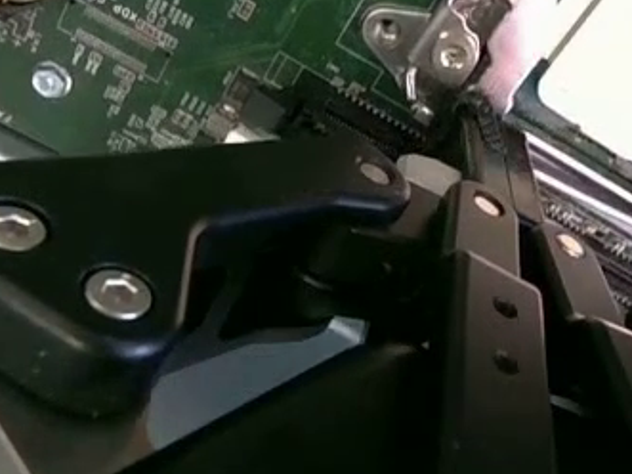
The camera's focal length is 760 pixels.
From the lens, point x=176, y=79 is about 16.0 cm away.
From the lens, point x=533, y=339 is about 8.9 cm away.
From the lens, point x=291, y=318 is about 11.3 cm away.
From the lens, point x=453, y=102 is about 14.9 cm away.
From the lens, point x=193, y=25 is about 15.2 cm away.
From the lens, point x=606, y=316 is about 10.6 cm away.
Taking depth into account, point x=176, y=79 and point x=291, y=318 are 6.9 cm apart.
Point x=579, y=178 sits 15.4 cm from the camera.
